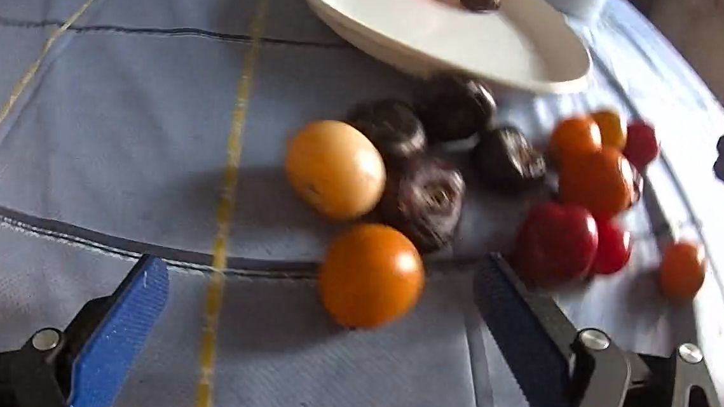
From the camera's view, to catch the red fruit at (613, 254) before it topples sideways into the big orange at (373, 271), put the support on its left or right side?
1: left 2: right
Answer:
1
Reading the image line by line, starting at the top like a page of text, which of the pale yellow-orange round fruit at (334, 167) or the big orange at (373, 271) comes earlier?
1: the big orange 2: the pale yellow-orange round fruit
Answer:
2
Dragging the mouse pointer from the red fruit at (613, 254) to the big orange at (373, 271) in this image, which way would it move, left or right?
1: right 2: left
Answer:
2
